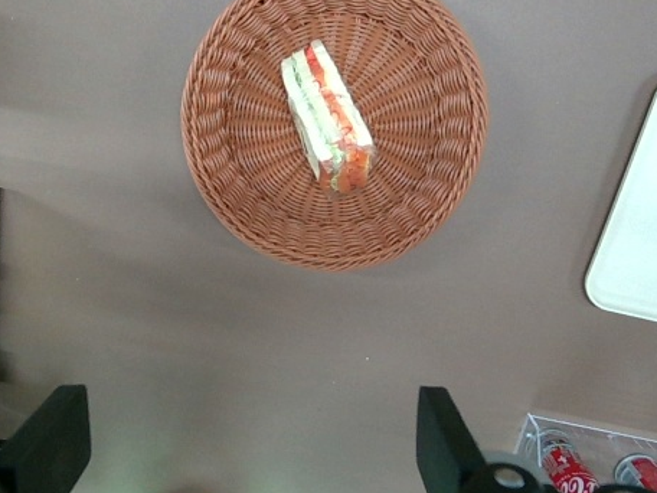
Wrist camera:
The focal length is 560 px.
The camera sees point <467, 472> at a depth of 0.117m.
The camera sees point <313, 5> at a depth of 0.530m.
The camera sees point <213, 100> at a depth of 0.550m.
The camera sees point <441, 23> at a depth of 0.513m.
